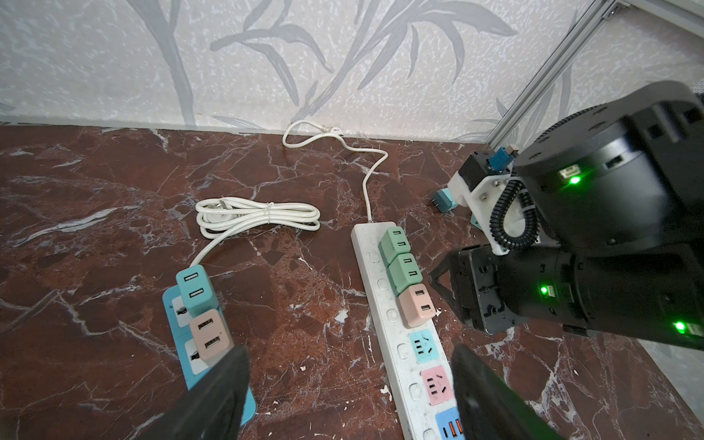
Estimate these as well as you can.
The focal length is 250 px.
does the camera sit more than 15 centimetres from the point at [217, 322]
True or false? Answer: True
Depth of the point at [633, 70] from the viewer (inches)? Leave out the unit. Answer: 19.7
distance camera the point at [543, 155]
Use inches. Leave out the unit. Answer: 5.2
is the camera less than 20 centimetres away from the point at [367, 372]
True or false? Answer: False
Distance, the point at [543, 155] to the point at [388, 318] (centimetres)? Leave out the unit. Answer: 26.2
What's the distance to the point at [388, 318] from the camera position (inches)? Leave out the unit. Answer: 13.2
